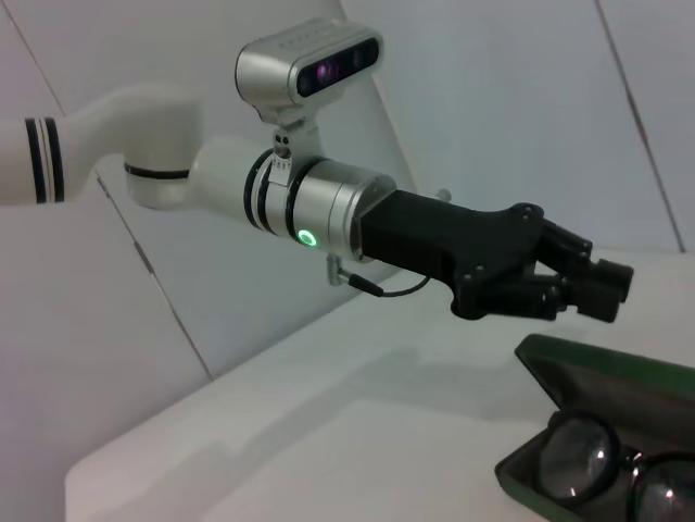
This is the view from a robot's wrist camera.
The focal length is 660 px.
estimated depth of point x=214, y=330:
32.8 in
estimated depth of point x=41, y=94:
28.0 in
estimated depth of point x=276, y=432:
24.5 in
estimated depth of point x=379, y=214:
15.3 in
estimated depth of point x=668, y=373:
12.9 in
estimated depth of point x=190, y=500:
22.2 in
